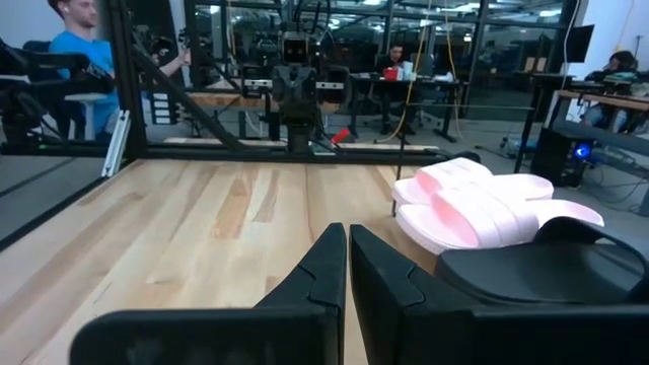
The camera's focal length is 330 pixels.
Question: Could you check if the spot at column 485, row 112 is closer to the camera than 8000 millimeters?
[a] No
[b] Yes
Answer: [b]

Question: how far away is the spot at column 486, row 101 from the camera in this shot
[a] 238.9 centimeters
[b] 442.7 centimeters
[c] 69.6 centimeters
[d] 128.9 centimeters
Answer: [b]

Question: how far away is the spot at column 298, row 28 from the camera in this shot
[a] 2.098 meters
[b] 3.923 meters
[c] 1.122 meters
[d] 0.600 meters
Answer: [d]

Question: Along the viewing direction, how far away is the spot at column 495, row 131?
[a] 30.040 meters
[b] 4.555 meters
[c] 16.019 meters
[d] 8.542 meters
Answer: [b]

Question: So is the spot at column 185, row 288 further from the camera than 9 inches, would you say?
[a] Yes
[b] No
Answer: [a]

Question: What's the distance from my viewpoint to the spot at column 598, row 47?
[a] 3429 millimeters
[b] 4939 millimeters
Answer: [a]

